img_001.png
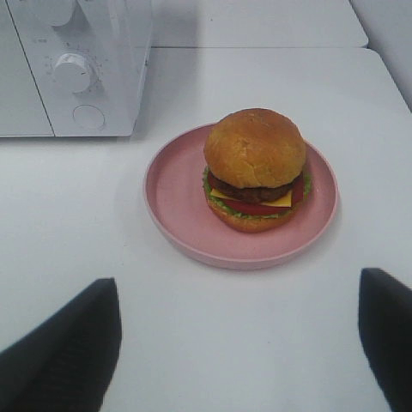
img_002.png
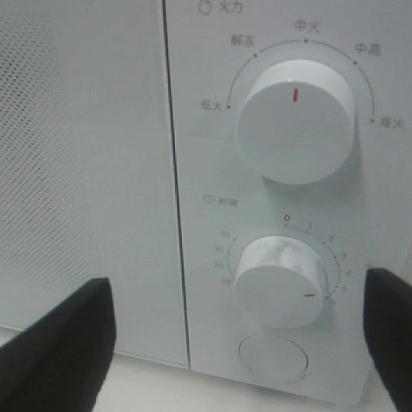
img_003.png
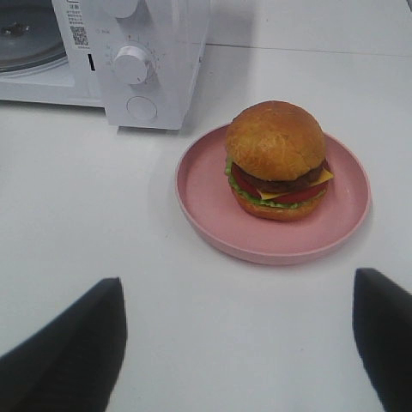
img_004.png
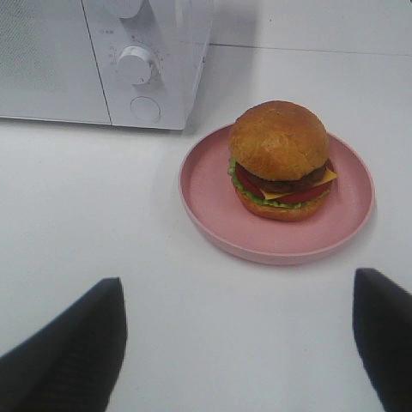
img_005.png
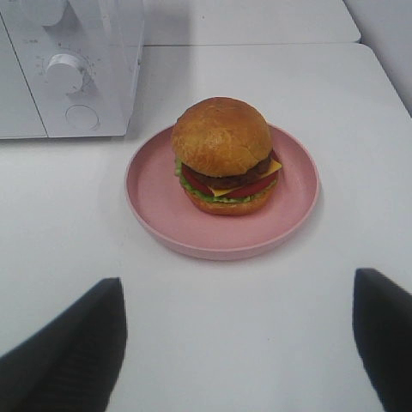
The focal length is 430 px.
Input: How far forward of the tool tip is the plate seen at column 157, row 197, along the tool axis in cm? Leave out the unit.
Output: 33.5
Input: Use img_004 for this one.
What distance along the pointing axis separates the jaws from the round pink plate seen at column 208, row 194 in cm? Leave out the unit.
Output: 33.9
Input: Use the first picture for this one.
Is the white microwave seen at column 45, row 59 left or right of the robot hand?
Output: left
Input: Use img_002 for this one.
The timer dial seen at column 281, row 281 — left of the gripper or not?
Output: no
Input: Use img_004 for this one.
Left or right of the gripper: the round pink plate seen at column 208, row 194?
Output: left
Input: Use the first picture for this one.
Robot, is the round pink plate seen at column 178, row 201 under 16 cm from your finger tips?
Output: no
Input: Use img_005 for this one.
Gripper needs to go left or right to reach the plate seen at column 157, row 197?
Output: left
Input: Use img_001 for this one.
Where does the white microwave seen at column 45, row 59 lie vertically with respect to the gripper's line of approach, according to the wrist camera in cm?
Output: 3.9 up
